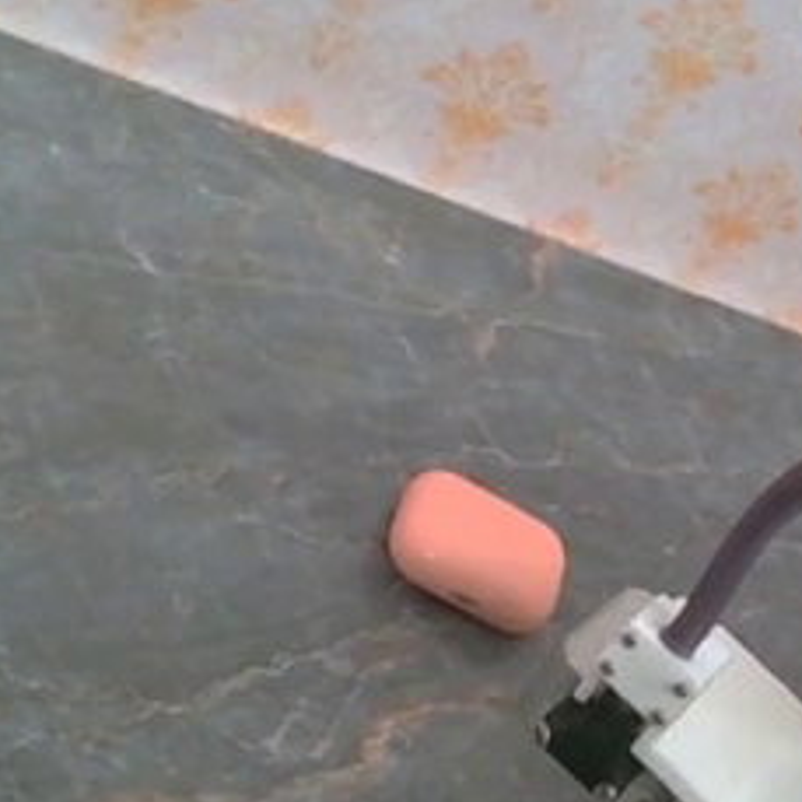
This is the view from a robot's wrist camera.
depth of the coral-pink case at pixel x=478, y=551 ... 442 millimetres
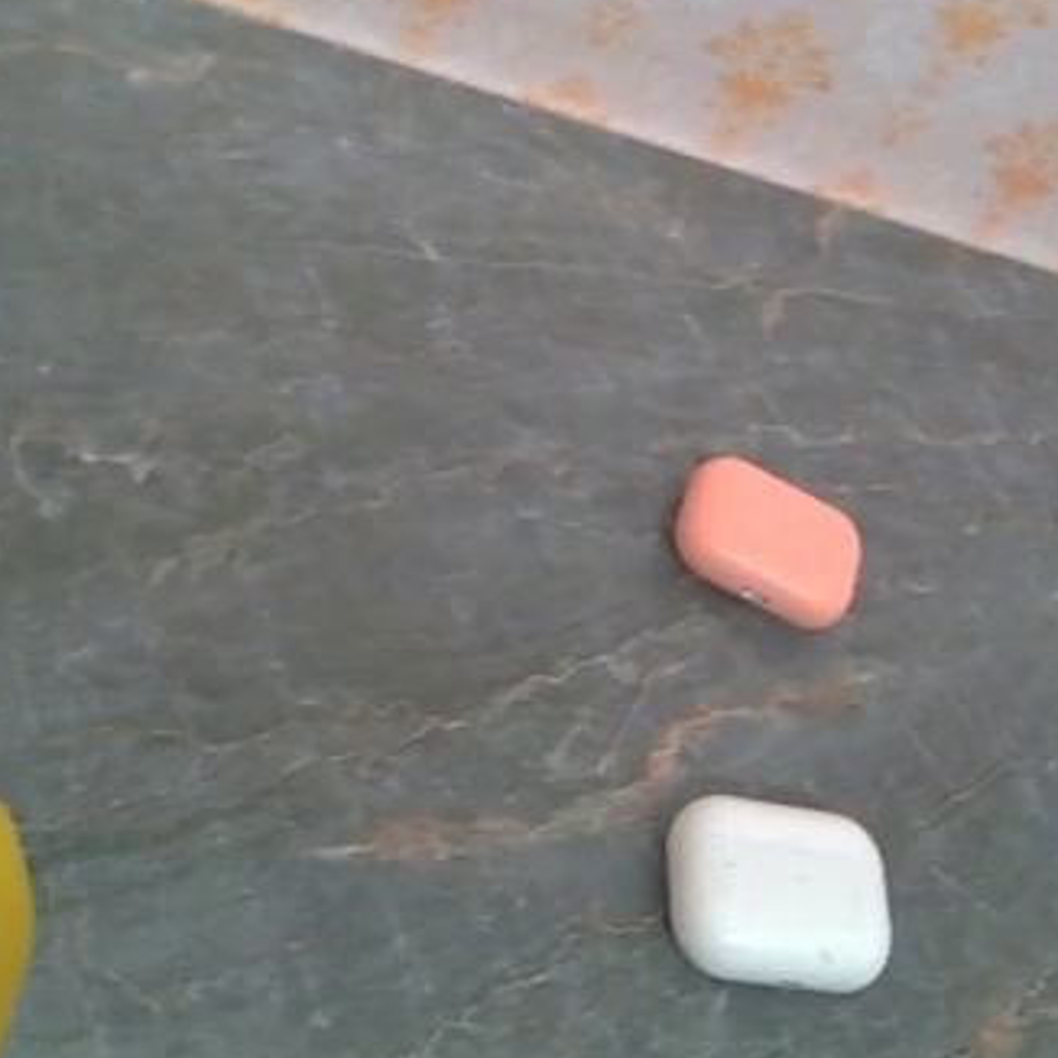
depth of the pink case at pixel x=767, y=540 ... 390 millimetres
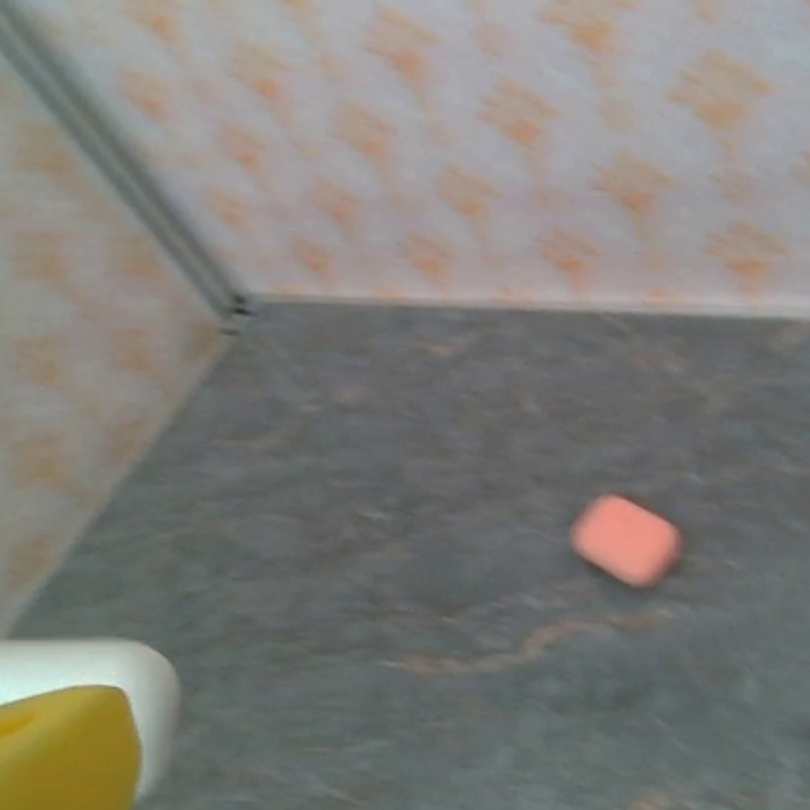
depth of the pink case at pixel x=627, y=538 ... 469 millimetres
